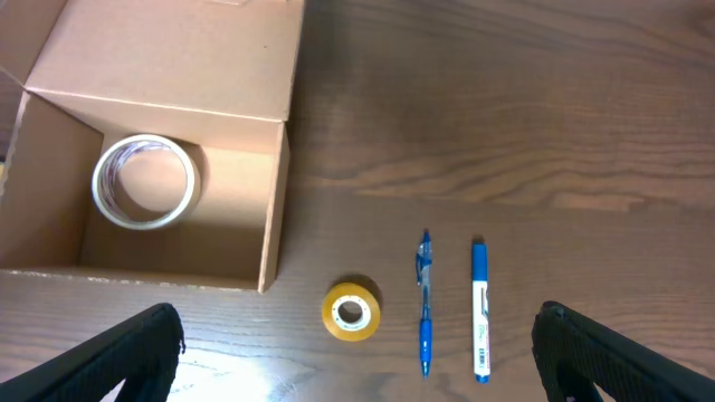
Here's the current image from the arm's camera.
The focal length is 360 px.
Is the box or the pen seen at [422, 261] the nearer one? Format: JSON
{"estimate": "box"}
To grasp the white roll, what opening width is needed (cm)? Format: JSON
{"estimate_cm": 9.2}
